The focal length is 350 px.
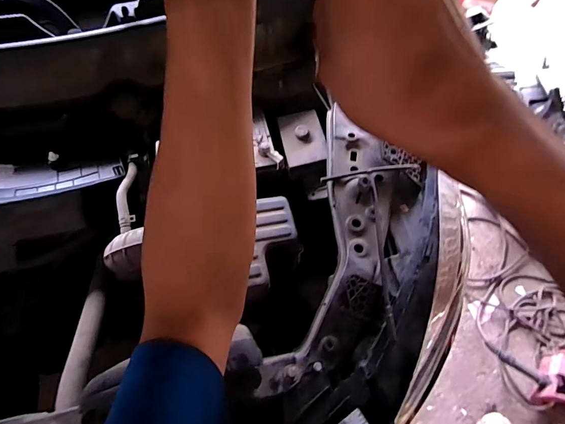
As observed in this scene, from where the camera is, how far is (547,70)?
2229mm

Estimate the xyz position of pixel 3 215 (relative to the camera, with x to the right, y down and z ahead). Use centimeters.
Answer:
(-48.2, 0.5, 63.4)

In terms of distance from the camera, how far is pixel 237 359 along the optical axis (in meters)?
0.494

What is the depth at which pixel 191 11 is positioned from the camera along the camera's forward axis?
20.6cm

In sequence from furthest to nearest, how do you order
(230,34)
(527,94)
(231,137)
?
(527,94)
(231,137)
(230,34)

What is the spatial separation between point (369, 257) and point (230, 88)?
1.432 ft

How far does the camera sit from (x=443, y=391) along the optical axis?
1.377 meters

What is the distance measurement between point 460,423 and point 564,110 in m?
1.697

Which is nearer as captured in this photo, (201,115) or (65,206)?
(201,115)

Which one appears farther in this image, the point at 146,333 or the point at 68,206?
the point at 68,206

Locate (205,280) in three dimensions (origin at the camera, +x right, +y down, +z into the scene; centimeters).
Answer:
(-5.3, 4.7, 24.8)

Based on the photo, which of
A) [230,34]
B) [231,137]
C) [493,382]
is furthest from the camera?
[493,382]

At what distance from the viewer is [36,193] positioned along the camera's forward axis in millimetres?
650

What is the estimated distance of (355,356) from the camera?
0.546 m

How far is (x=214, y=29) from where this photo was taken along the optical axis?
211mm

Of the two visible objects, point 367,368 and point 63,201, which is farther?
point 63,201

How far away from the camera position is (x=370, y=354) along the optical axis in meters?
0.533

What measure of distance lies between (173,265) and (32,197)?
54.7cm

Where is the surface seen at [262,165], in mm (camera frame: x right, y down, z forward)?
(-40, -96, 726)

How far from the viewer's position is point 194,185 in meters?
0.232

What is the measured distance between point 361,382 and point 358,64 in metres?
0.471

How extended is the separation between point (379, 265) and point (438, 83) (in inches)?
18.51

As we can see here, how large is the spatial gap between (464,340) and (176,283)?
5.177ft
